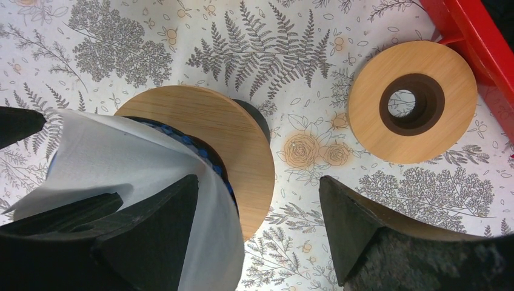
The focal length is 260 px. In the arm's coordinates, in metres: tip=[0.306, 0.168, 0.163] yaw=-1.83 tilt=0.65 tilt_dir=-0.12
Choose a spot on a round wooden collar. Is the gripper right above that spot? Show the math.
Round wooden collar: pixel (199, 111)
Spot straight below the gripper: (261, 172)
Gap right in the picture ≈ -0.038 m
Gap up in the picture ≈ 0.038 m
Picture right, in the arm's axes = (cos(yaw), sin(yaw)) = (cos(-1.83), sin(-1.83)) = (-0.256, -0.967)
Picture up, in the arm's axes = (-sin(yaw), cos(yaw)) = (0.967, -0.256)
Move = gap right × picture right + gap up × picture up = -0.038 × (-0.256, -0.967) + 0.038 × (0.967, -0.256) = (0.046, 0.027) m
New position = tip + move = (0.306, 0.168) + (0.046, 0.027) = (0.352, 0.195) m
Distance to move = √(0.046² + 0.027²) = 0.053 m
Lined up (within 0.02 m)? 0.053 ≥ 0.02, so no
